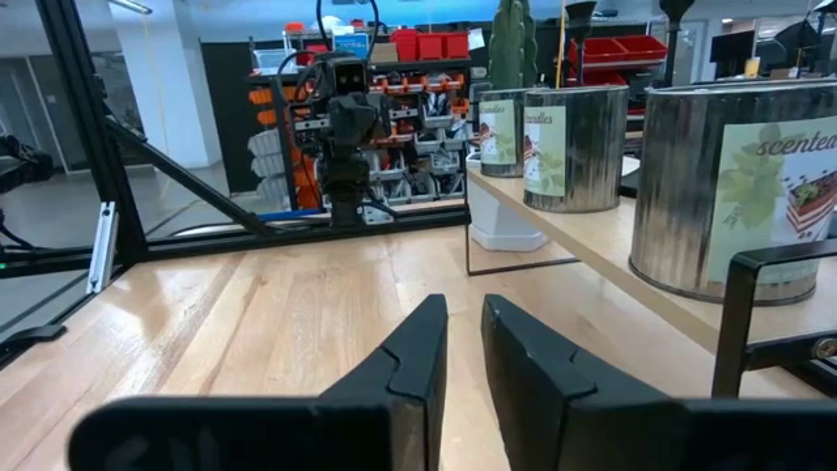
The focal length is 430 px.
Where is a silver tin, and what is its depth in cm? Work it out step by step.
Pixel: (597, 104)
Edges: (574, 212), (577, 88)
Size in the image = √((577 - 574)² + (212 - 88)²) = 124 px
Real size ≈ 9.0 cm
Distance = focal length × real size / size in the image = 430 × 9.0 / 124 = 31.2 cm
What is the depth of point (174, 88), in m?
4.334
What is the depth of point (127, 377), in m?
0.414
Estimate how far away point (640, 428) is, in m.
0.042
